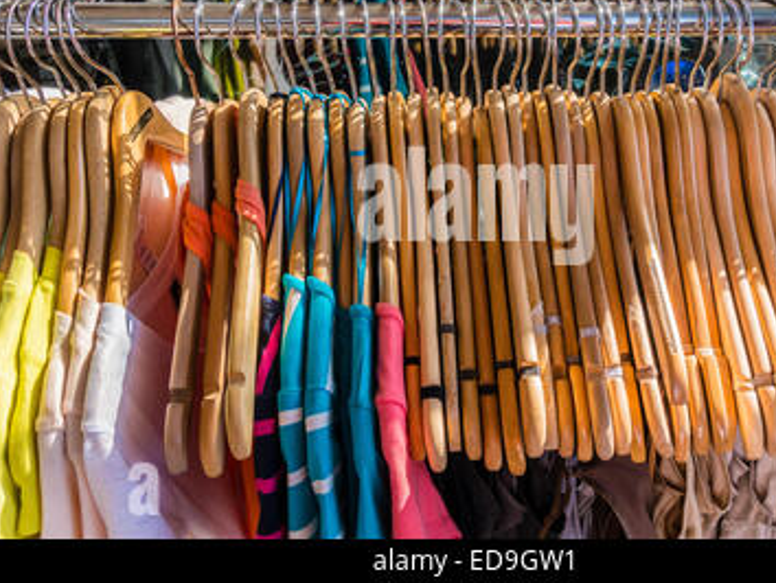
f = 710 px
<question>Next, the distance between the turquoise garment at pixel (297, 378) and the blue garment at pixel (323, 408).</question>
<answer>2.5 cm.</answer>
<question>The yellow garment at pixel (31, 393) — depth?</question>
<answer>43.0 cm.</answer>
